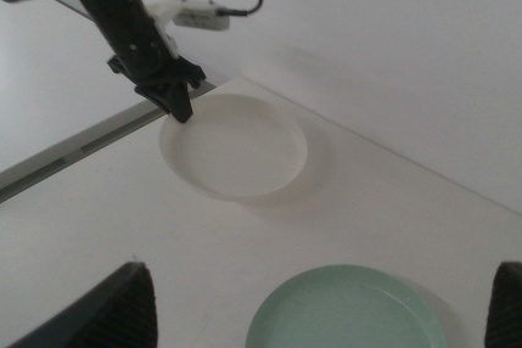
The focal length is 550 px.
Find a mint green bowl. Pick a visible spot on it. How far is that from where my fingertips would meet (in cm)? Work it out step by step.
Where the fingertips would meet: at (324, 303), depth ≈ 11.9 cm
Mint green bowl: at (343, 323), depth ≈ 54.7 cm
Ahead = object depth - fingertip depth = 54.7 - 11.9 = 42.8 cm
Right of the fingertips ≈ 4.3 cm
Down from the fingertips ≈ 13.3 cm
Straight-line distance = sqrt(ahead^2 + right^2 + down^2) = sqrt(42.8^2 + 4.3^2 + 13.3^2) = 45.0 cm
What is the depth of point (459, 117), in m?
0.64
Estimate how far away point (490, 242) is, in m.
0.62
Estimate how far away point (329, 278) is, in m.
0.58
